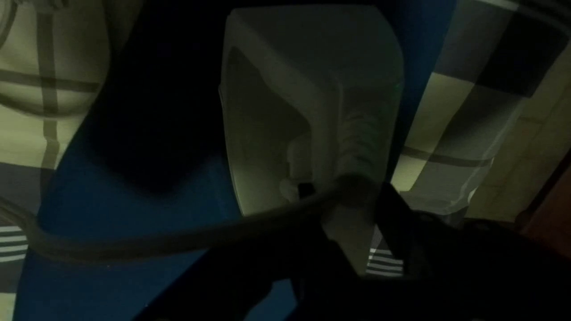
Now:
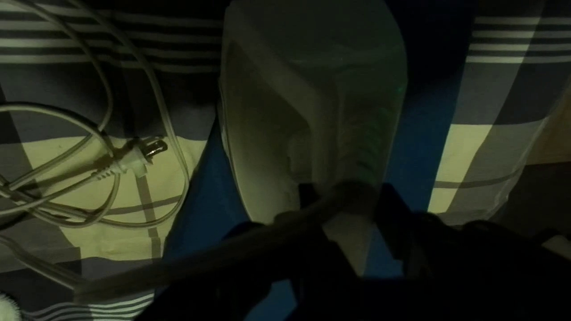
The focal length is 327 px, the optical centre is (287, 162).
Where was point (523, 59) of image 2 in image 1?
[517, 6]
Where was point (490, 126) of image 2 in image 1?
[472, 85]
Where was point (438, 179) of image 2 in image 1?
[407, 144]
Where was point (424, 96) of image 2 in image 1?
[410, 20]
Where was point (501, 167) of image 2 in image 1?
[474, 146]
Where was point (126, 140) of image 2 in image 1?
out of view
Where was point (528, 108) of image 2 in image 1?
[511, 75]
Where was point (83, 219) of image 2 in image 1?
out of view
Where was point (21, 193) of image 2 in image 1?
out of view
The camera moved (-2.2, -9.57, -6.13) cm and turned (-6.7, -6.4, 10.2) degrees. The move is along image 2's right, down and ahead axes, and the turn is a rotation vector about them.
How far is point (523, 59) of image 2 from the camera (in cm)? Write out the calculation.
In image 1: (517, 6)
Lens distortion: small
With the camera's turn undone = (517, 6) rotated by (6.7, 6.4, -10.2) degrees = (556, -111)
Parallax in y = -111 − 59 = -170 px
Pixels from centre = -111 − 162 = -273 px
Depth = (focal length × move down − pixels from centre × move ahead) / parallax = (327 × (-9.57) − (-273) × (-6.13)) / (-170) = (-3129.39 − 1673.49) / (-170) = -4802.88 / (-170) = 28.3 cm
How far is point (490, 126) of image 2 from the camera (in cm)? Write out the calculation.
In image 1: (472, 85)
Lens distortion: small
With the camera's turn undone = (472, 85) rotated by (6.7, 6.4, -10.2) degrees = (510, -3)
Parallax in y = -3 − 126 = -129 px
Pixels from centre = -3 − 162 = -165 px
Depth = (focal length × move down − pixels from centre × move ahead) / parallax = (327 × (-9.57) − (-165) × (-6.13)) / (-129) = (-3129.39 − 1011.45) / (-129) = -4140.84 / (-129) = 32.1 cm
